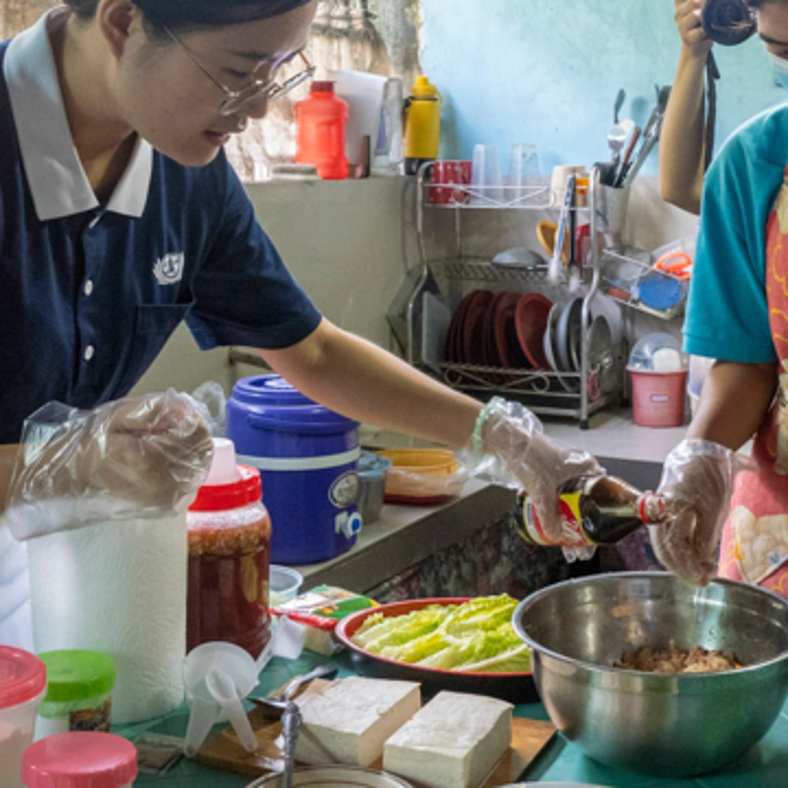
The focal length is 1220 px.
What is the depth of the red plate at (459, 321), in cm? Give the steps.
Endpoints: (473, 290), (465, 363)
True size ≈ 22.4 cm
Size in the image = √((473 − 465)² + (363 − 290)²) = 73 px
Distance from the camera = focal length × true size ÷ size in the image = 1220 × 22.4 ÷ 73 = 374.4 cm
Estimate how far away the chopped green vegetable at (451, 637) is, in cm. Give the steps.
Endpoints: (352, 642), (515, 631)
True size ≈ 20.8 cm
Size in the image = √((515 − 352)² + (642 − 631)²) = 163 px
Distance from the camera = focal length × true size ÷ size in the image = 1220 × 20.8 ÷ 163 = 155.7 cm
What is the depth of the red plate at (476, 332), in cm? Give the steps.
Endpoints: (478, 289), (480, 365)
True size ≈ 22.7 cm
Size in the image = √((480 − 478)² + (365 − 289)²) = 76 px
Distance from the camera = focal length × true size ÷ size in the image = 1220 × 22.7 ÷ 76 = 364.4 cm
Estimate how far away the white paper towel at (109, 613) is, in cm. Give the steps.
Endpoints: (118, 519), (118, 724)
True size ≈ 22.3 cm
Size in the image = 724 − 519 = 205 px
Distance from the camera = focal length × true size ÷ size in the image = 1220 × 22.3 ÷ 205 = 132.7 cm
